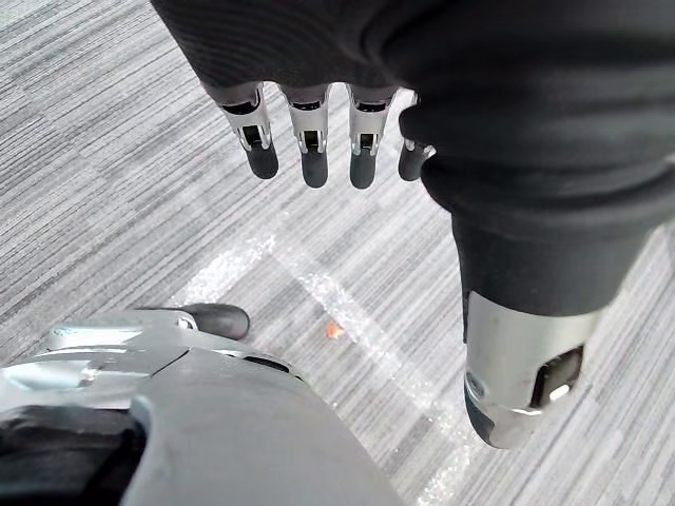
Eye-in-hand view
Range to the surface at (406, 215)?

26.0 inches

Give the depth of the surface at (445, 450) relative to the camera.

24.4 inches

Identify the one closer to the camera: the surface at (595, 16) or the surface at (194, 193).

the surface at (595, 16)

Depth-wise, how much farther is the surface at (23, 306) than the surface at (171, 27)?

16.7 inches

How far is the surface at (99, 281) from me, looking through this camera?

20.7 inches

